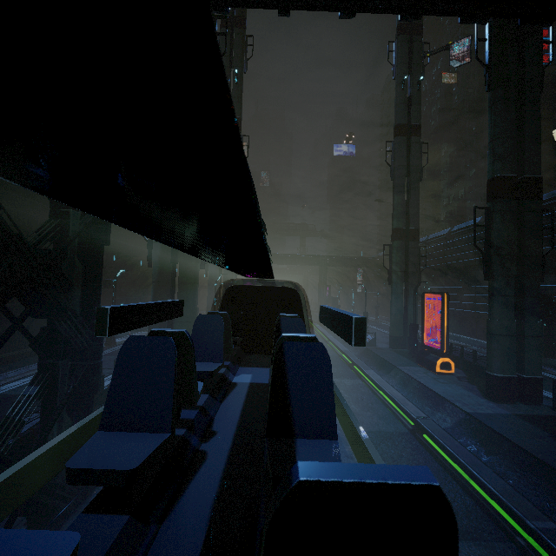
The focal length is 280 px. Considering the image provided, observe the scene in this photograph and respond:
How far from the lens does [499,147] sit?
41.8 feet

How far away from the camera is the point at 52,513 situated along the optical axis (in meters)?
5.36

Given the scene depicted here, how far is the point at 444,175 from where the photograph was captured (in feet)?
207

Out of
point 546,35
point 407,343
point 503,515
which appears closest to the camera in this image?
point 503,515

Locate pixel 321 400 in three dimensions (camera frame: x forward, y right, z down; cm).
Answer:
(207, 33, 91)

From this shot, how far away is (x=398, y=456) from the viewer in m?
9.82

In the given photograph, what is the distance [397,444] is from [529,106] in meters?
16.1

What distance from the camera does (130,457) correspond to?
1.71m

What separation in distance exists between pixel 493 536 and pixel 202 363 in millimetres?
8464

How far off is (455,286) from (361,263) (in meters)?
23.1

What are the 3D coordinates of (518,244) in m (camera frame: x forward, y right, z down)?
(12.89, 11.14, -1.55)

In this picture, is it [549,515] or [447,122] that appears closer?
[549,515]

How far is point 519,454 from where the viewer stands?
867 cm

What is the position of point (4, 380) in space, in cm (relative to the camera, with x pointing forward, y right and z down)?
(1270, -1248, 466)

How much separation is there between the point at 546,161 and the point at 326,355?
10412cm

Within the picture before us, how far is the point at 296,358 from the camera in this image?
215cm

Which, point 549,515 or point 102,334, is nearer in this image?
point 102,334

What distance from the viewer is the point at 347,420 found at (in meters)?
2.53

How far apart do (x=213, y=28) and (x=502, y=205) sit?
16.3m

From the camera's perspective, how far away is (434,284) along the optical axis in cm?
4006

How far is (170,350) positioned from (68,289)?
150 inches

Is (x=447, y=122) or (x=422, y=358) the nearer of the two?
(x=422, y=358)

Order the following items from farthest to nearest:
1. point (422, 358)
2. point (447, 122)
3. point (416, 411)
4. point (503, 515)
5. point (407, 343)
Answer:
point (447, 122), point (407, 343), point (422, 358), point (416, 411), point (503, 515)
